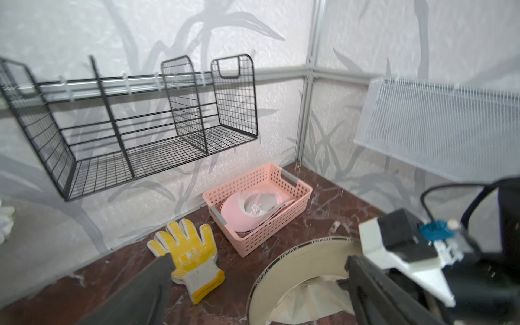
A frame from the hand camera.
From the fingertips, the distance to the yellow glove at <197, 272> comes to 419 mm.
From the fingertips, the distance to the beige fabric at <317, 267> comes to 158 mm.
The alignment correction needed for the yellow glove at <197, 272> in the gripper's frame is 146 mm left and 329 mm down.
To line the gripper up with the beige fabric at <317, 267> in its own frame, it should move 70 mm right and 118 mm down.
